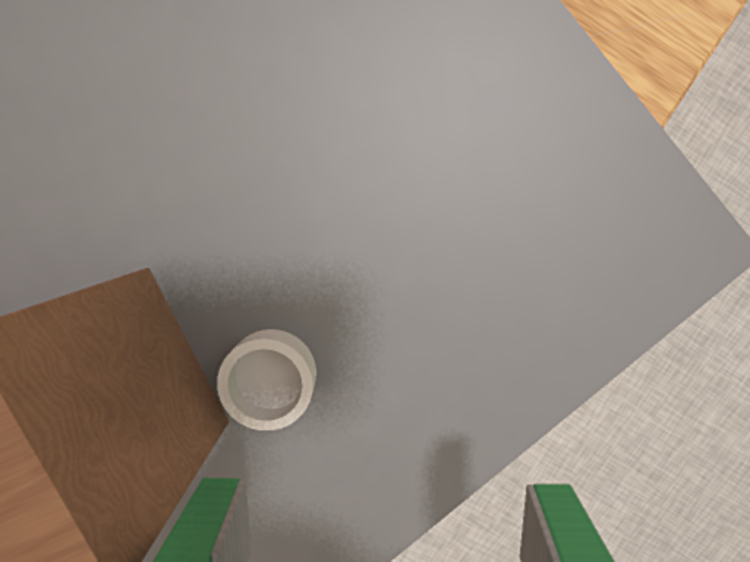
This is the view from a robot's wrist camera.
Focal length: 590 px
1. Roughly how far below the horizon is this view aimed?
81°
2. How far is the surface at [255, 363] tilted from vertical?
90°
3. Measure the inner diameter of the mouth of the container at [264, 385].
26 mm
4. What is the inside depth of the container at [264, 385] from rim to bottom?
11 mm
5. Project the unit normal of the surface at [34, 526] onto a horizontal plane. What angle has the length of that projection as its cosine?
90°
